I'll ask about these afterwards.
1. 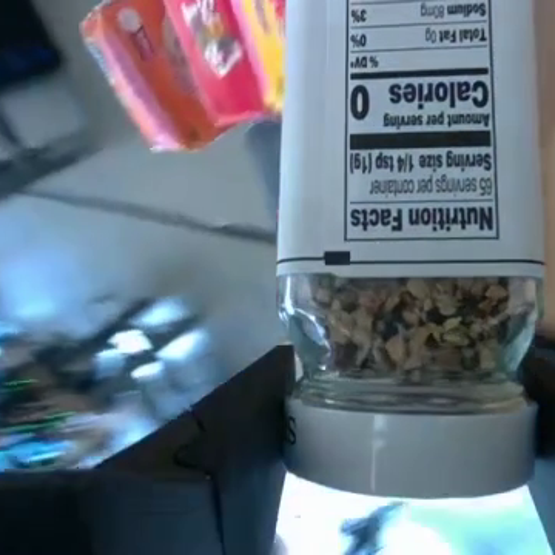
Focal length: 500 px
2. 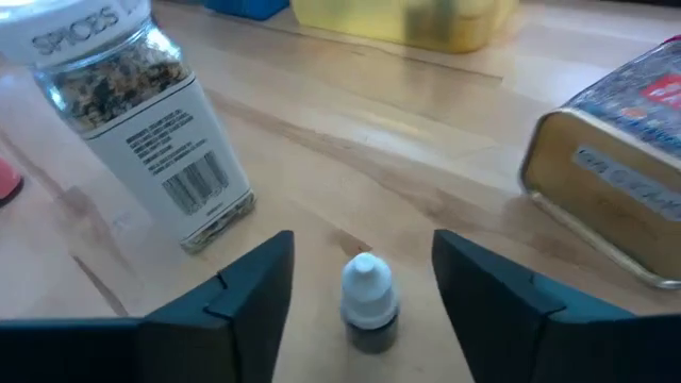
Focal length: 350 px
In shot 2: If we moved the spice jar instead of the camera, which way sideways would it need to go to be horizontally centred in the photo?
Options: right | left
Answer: right
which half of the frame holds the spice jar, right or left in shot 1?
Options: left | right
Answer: right
